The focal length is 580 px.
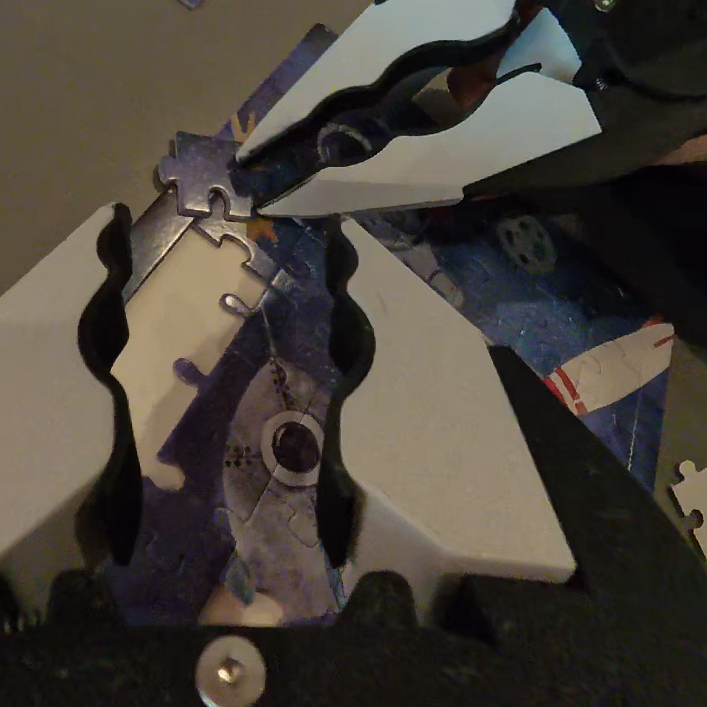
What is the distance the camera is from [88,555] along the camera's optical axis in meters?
0.07

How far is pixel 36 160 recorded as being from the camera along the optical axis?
0.15m

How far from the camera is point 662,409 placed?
28.1cm

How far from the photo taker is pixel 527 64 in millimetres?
191

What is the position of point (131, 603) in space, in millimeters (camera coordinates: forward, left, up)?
(142, 55, -59)

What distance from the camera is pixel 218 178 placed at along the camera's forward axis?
18.7cm

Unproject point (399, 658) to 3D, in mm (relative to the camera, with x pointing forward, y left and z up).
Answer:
(57, -3, -26)

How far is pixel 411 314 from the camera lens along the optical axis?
10.4cm

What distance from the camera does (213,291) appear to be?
0.18m

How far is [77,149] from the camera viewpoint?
16.2 centimetres

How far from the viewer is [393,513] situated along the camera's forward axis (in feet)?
0.24

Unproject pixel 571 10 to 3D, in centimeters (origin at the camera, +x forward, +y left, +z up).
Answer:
(17.4, -6.2, 10.2)
